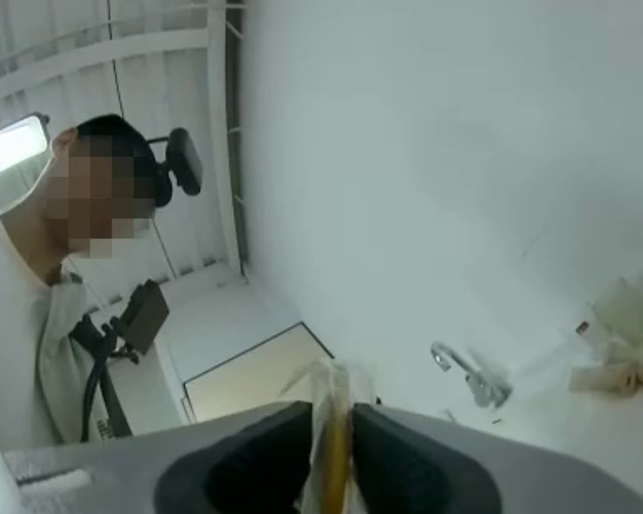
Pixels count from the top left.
Work out how far pixel (179, 77) is from the camera's viewpoint. A rough figure will do.
Answer:
Depth: 47 inches.
If you stretched a string from pixel (197, 276) straight to pixel (179, 77), how long would it be? A rough figure will do.
Answer:
My estimate is 64 inches.
Can you see whether pixel (194, 342) or pixel (468, 409) is farther from the camera?
Answer:
Farther: pixel (194, 342)
Which is the more distant of pixel (189, 326) and pixel (475, 336)?
Answer:
That's pixel (189, 326).
